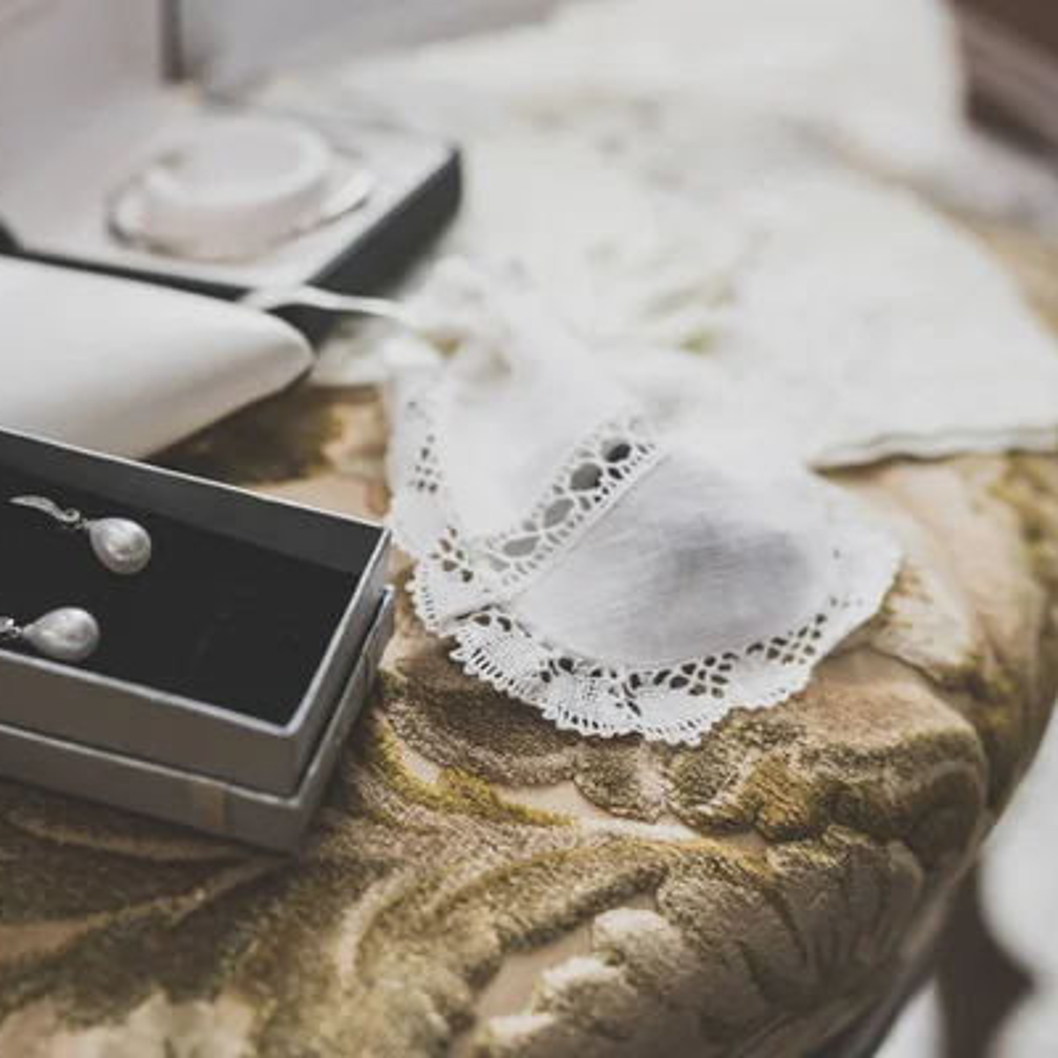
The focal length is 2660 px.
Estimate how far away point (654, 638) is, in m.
0.445
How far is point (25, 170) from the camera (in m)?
0.562
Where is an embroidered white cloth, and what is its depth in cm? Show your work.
Position in the image: (612, 532)
Edges: (390, 395), (818, 659)
Span in pixels = √((818 − 390)² + (659 − 395)²) = 503 px
Real span ≈ 8.6 cm
Distance from the camera = focal length × real span / span in pixels = 2660 × 8.6 / 503 = 45.5 cm
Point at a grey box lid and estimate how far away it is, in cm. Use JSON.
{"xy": [125, 771], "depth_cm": 40.8}
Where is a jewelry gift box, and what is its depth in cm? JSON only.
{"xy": [167, 638], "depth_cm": 42.6}
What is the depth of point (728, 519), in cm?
44.8
